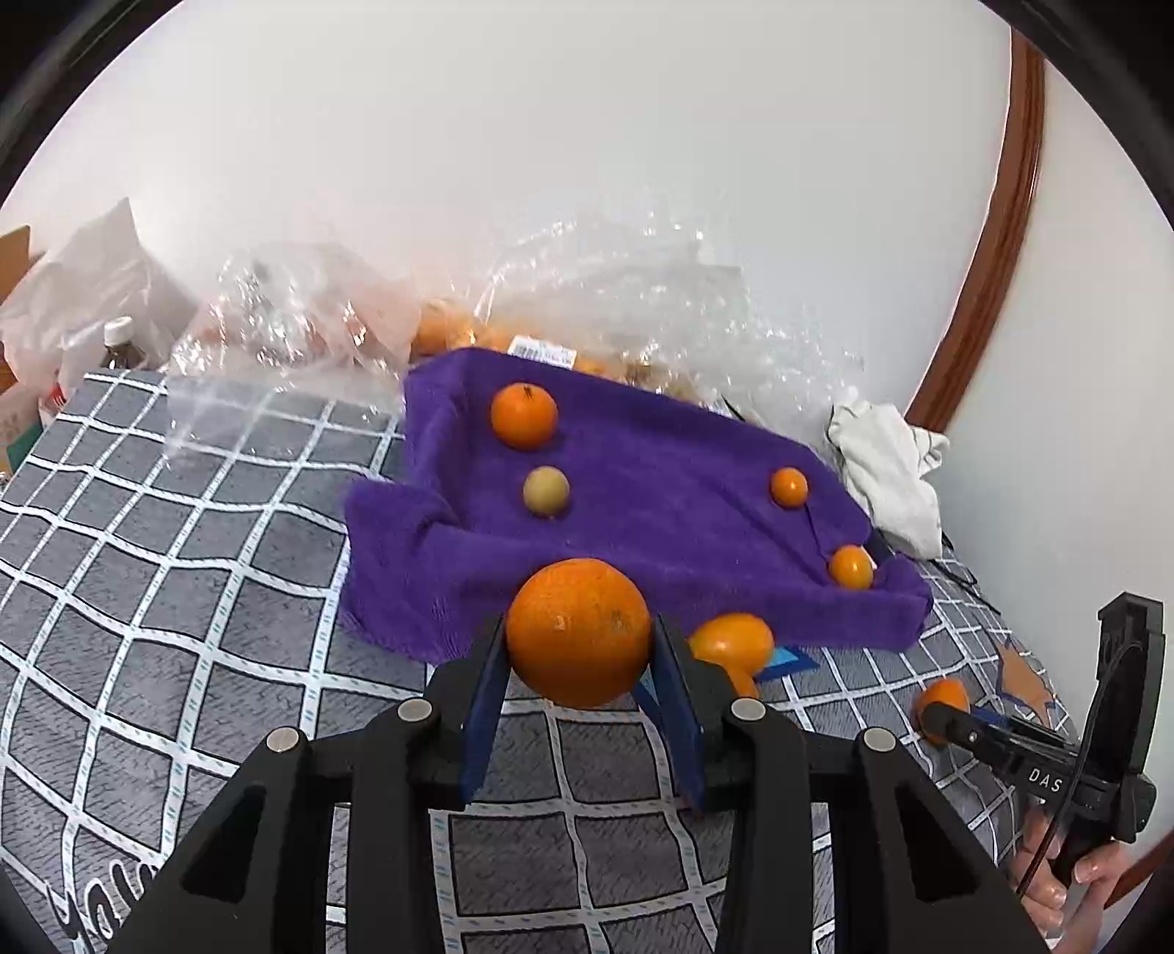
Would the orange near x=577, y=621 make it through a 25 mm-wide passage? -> No
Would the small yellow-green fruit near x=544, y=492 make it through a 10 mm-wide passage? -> No
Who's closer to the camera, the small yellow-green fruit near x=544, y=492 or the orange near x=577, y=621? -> The orange
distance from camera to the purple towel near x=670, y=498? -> 296 mm
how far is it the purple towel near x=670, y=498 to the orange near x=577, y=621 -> 203 mm
